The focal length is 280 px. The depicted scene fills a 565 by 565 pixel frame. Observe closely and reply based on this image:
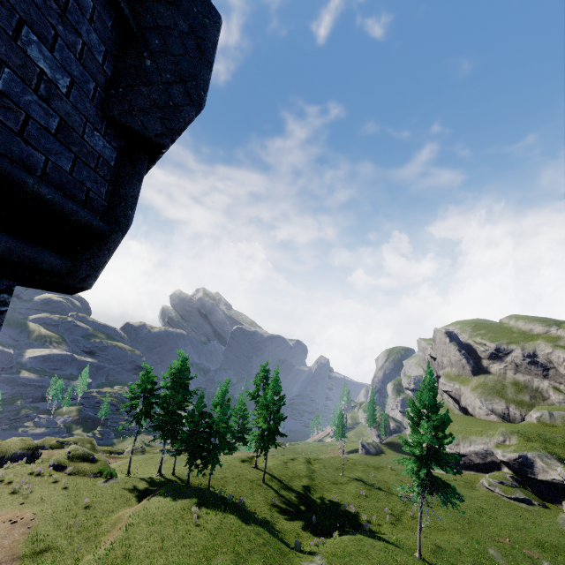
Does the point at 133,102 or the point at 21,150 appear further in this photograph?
the point at 133,102

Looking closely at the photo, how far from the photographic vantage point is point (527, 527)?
31000 millimetres

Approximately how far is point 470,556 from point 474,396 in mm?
43922

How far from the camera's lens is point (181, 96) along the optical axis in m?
2.66

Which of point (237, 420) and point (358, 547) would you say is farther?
point (237, 420)

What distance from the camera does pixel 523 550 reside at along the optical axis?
27359 millimetres

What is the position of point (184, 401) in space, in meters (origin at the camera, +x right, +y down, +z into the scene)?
(-11.38, 13.86, 32.97)

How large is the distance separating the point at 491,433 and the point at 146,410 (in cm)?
5374

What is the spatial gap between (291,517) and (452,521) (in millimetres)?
17737

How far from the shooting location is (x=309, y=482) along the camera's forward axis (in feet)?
117

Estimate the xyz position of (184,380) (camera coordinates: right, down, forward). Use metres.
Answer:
(-11.59, 11.48, 33.25)

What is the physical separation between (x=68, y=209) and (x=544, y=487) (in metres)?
60.2

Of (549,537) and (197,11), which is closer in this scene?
(197,11)

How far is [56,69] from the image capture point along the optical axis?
181 cm

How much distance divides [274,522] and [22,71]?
35082mm

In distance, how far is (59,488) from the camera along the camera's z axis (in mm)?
26969

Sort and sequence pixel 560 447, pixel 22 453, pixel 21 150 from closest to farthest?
pixel 21 150, pixel 22 453, pixel 560 447

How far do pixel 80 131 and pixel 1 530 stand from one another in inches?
1319

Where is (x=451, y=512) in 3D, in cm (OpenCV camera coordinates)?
(1934, 2630, 3231)

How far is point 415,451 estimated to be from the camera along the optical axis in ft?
78.4

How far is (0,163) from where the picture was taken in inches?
58.9

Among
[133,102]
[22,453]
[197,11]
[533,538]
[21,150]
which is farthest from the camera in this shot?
[22,453]

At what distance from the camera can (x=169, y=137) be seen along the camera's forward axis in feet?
8.38
